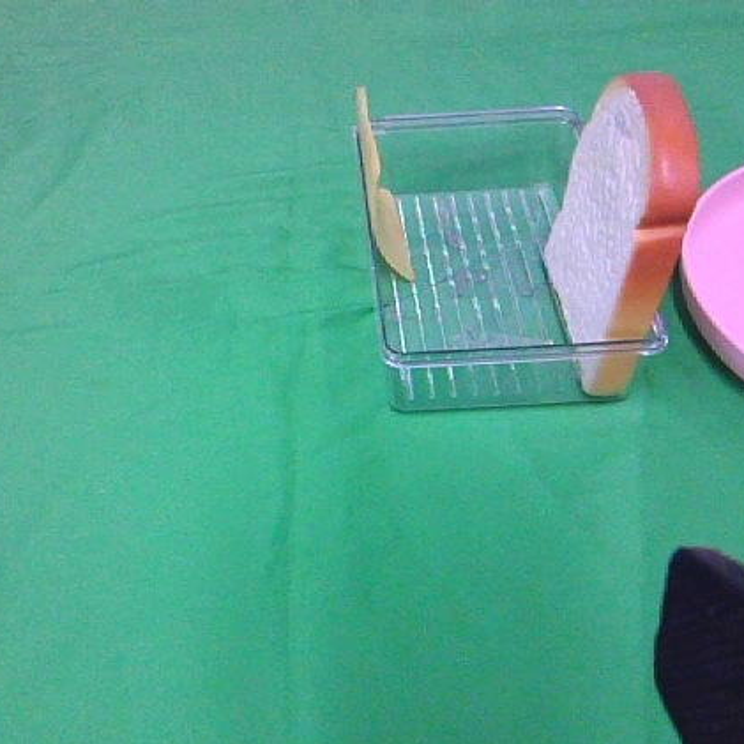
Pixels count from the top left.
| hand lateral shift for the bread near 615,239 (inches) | 5.5 to the right |
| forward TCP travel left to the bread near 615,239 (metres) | 0.286 |
